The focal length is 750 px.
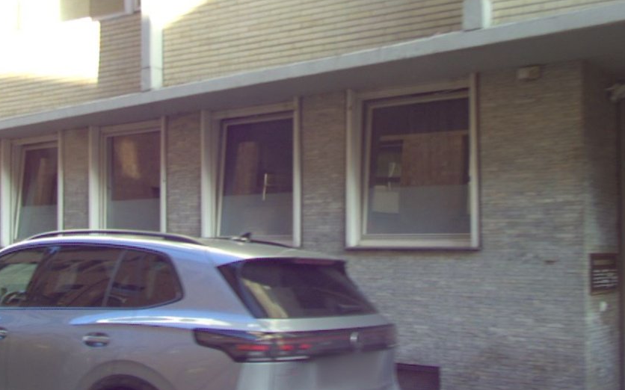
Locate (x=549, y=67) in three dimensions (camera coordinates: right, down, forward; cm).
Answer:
(193, -102, 657)

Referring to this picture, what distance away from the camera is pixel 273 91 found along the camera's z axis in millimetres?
7568

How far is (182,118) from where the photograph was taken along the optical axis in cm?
847

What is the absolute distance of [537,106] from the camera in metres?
6.58

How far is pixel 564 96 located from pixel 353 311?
3.22m

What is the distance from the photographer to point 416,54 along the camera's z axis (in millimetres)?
6322

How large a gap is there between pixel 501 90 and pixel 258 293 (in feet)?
12.2

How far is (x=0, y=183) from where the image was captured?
33.0 ft

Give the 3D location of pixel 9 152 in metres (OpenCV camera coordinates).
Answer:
(-4.26, -0.59, 10.06)

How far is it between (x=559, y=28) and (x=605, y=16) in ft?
0.97

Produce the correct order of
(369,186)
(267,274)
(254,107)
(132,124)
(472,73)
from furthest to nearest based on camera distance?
1. (132,124)
2. (254,107)
3. (369,186)
4. (472,73)
5. (267,274)

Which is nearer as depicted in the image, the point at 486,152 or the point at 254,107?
the point at 486,152

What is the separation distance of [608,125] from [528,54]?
95cm

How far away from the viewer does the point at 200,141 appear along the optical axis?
8273 millimetres

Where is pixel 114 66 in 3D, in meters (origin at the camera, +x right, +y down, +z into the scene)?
(-2.43, -1.54, 8.98)

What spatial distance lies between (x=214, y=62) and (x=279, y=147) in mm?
2373

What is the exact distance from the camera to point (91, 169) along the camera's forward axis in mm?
9071

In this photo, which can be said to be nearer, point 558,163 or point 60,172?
point 558,163

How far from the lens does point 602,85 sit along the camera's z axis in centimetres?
655

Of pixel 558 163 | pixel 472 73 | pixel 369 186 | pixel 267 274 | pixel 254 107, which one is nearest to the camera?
pixel 267 274

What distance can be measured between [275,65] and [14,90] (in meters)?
4.23

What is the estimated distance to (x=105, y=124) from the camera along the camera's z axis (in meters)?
9.14

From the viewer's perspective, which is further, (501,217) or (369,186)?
(369,186)
